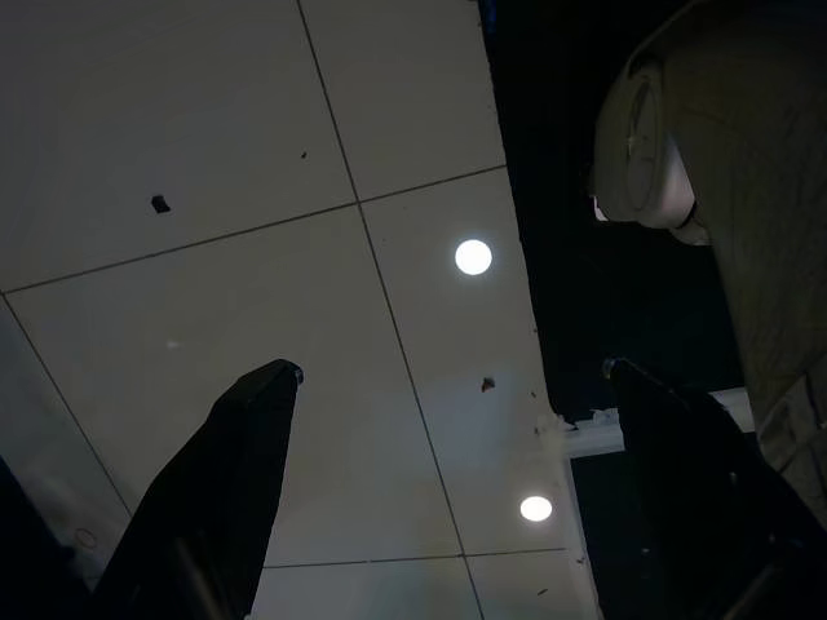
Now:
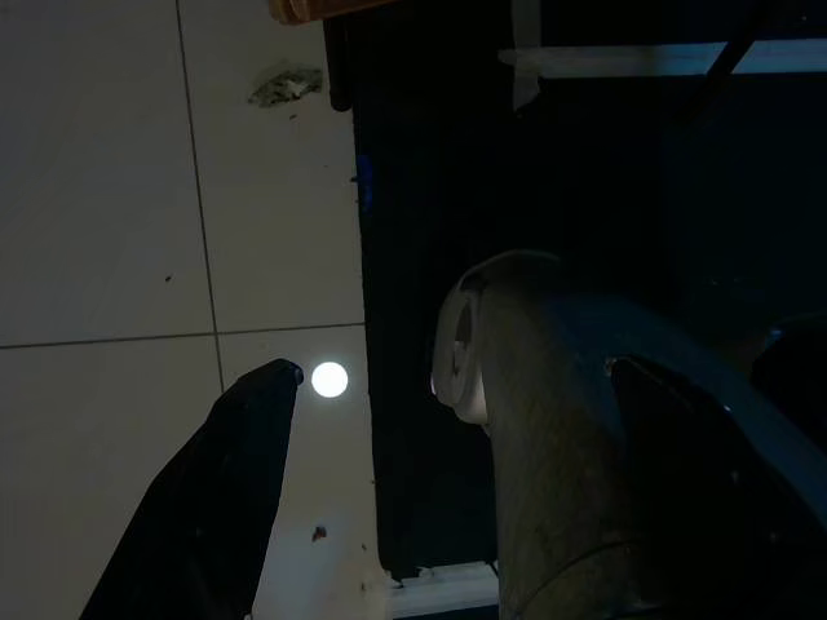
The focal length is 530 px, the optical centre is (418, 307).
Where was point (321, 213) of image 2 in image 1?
[441, 51]
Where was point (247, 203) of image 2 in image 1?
[364, 57]
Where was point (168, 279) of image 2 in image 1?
[304, 156]
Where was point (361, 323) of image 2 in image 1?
[502, 166]
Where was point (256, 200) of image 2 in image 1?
[372, 52]
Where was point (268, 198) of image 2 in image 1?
[384, 46]
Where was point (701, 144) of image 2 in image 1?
out of view
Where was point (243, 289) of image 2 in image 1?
[376, 153]
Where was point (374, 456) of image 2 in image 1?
[532, 305]
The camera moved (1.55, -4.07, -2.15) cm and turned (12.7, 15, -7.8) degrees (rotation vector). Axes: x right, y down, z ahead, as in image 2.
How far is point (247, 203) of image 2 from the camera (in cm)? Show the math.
Match in image 1: (364, 57)
Lens distortion: small
With the camera's turn undone = (364, 57) rotated by (-12.7, -15, 7.8) degrees = (253, 166)
Parallax in y = 166 - 203 = -37 px
Pixels from centre = 166 - 307 = -141 px
Depth = (focal length × move down - pixels from centre × move ahead) / parallax = (530 × (-4.07) - (-141) × (-2.15)) / (-37) = (-2157.1 - 303.15) / (-37) = -2460.25 / (-37) = 66.5 cm
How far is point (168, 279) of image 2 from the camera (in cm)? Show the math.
Match in image 1: (304, 156)
Lens distortion: small
With the camera's turn undone = (304, 156) rotated by (-12.7, -15, 7.8) degrees = (170, 245)
Parallax in y = 245 - 279 = -34 px
Pixels from centre = 245 - 307 = -62 px
Depth = (focal length × move down - pixels from centre × move ahead) / parallax = (530 × (-4.07) - (-62) × (-2.15)) / (-34) = (-2157.1 - 133.3) / (-34) = -2290.4 / (-34) = 67.4 cm
